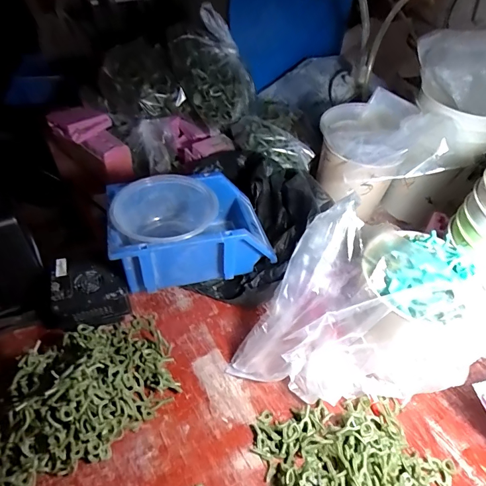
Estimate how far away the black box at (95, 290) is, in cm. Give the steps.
Edges: (50, 294), (128, 294)
Actual span ≈ 8.8 cm
Span in the image = 128 - 50 = 78 px
Focal length ≈ 370 px
Distance from the camera = focal length × actual span / span in the image = 370 × 8.8 / 78 = 41.7 cm
